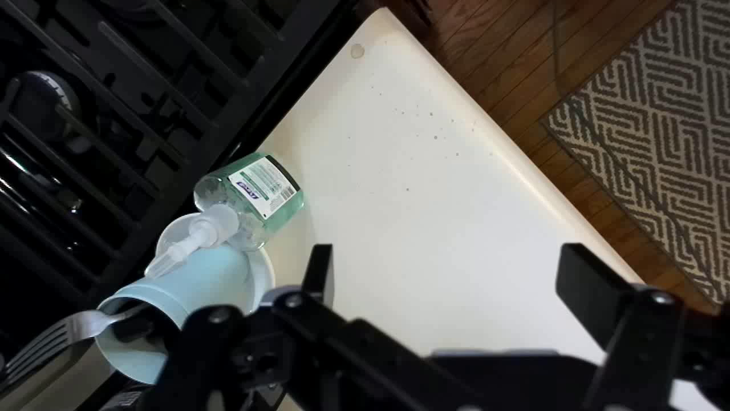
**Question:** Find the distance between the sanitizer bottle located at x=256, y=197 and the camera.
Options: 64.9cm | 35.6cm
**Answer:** 35.6cm

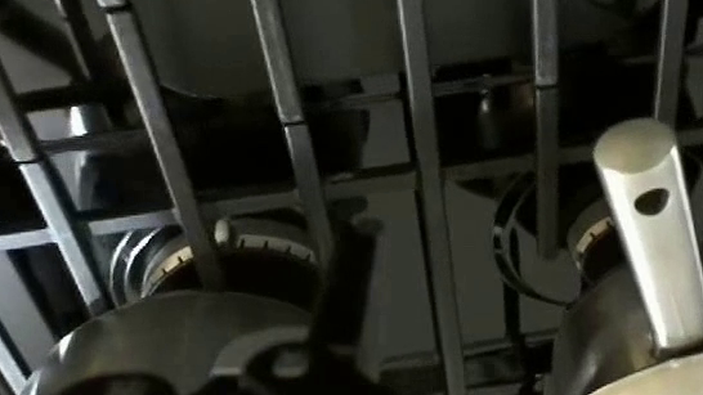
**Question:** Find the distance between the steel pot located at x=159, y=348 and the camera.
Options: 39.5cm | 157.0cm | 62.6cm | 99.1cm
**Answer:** 39.5cm

